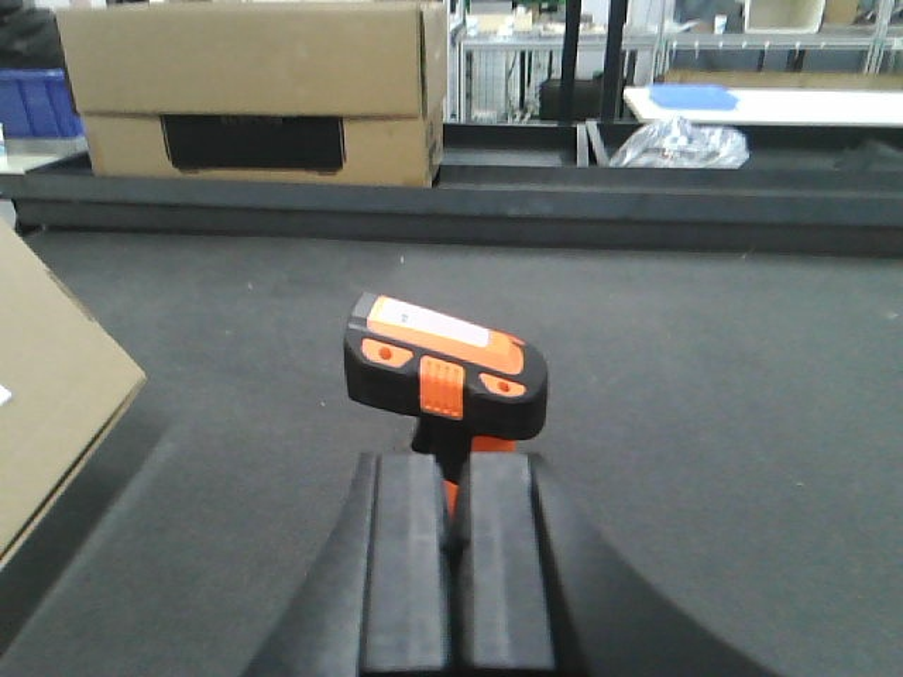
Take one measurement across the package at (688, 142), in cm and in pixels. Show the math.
Real size ≈ 25.9 cm
Edge pixels: (627, 142), (745, 143)
Size in pixels = sqrt((745 - 627)^2 + (143 - 142)^2) = 118 px
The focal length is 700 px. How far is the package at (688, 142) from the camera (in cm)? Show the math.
Distance from the camera = focal length * real size / size in pixels = 700 * 25.9 / 118 = 153.6 cm
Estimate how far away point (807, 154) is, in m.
1.75
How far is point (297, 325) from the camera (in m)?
0.73
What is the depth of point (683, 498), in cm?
48.9
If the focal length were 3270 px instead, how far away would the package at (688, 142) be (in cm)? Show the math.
Distance from the camera = focal length * real size / size in pixels = 3270 * 25.9 / 118 = 717.7 cm
